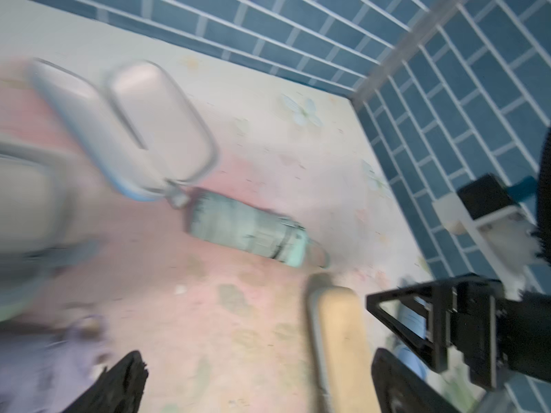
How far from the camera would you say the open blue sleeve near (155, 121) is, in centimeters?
approx. 32.0 centimeters
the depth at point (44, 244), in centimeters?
approx. 20.1 centimeters
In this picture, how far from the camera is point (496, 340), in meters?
approx. 0.169 meters
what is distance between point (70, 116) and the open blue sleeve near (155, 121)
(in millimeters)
approx. 94 millimeters
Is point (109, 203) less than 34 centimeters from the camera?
yes
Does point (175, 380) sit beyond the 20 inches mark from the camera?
no
